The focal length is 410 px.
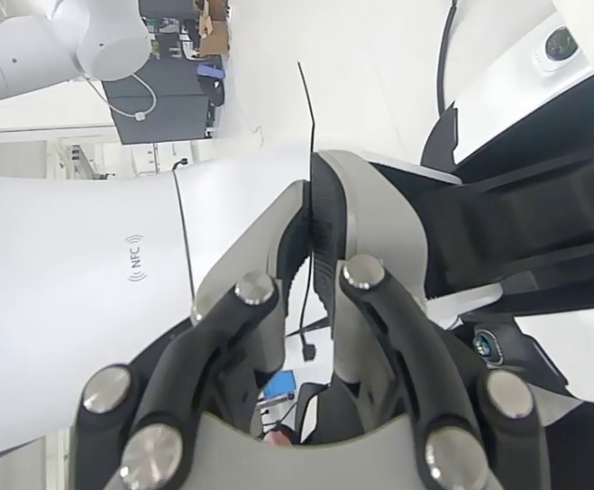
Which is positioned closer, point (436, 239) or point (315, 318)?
point (315, 318)

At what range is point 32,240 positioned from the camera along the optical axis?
1.073ft

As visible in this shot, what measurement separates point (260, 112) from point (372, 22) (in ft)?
6.158

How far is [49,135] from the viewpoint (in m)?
5.026

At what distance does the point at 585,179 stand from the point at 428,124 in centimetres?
83.7

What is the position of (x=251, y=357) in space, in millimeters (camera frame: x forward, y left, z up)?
(89, 9, -22)

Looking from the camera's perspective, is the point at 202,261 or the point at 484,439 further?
the point at 202,261

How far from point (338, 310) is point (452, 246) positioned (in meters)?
0.657

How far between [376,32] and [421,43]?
314 mm

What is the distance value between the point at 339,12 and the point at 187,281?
188.8cm

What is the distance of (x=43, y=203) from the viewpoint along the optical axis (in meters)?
0.342

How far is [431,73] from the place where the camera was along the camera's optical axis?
1.293 m

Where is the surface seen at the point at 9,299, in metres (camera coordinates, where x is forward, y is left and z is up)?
(0.316, 0.211, -0.035)

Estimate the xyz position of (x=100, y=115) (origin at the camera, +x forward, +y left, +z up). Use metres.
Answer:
(5.065, 2.552, 1.724)

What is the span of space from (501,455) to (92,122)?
5.896 metres

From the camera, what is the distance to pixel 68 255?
0.329 meters

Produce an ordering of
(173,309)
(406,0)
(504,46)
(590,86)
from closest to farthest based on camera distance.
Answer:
1. (173,309)
2. (590,86)
3. (504,46)
4. (406,0)

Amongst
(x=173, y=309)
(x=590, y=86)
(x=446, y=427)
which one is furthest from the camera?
(x=590, y=86)

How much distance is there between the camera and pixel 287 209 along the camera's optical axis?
0.111m

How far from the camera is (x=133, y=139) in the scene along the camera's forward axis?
16.083 ft

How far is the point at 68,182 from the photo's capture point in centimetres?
36.6

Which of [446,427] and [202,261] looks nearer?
[446,427]

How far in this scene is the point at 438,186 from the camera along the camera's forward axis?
26.95 inches
